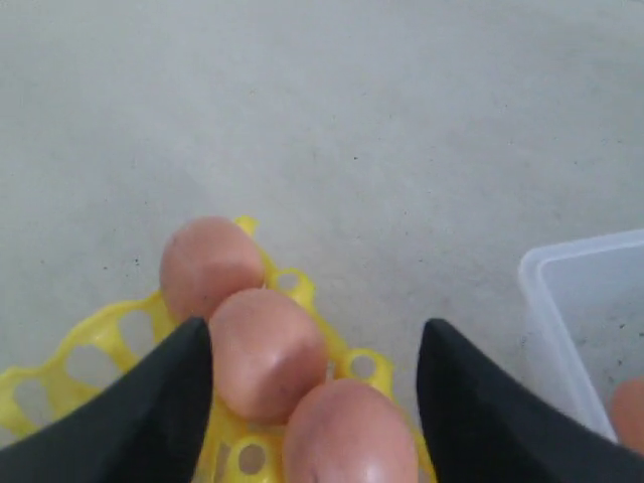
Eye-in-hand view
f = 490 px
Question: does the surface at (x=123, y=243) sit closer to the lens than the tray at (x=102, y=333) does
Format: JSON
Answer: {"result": false}

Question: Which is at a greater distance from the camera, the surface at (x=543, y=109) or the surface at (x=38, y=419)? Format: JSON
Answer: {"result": "surface at (x=543, y=109)"}

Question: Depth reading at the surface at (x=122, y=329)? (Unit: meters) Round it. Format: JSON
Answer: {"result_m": 0.24}

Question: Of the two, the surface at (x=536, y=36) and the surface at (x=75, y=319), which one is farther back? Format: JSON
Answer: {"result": "surface at (x=536, y=36)"}

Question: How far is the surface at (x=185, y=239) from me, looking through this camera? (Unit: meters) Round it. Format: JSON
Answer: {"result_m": 0.20}

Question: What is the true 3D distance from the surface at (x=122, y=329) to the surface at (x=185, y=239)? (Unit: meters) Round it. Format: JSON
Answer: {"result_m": 0.07}

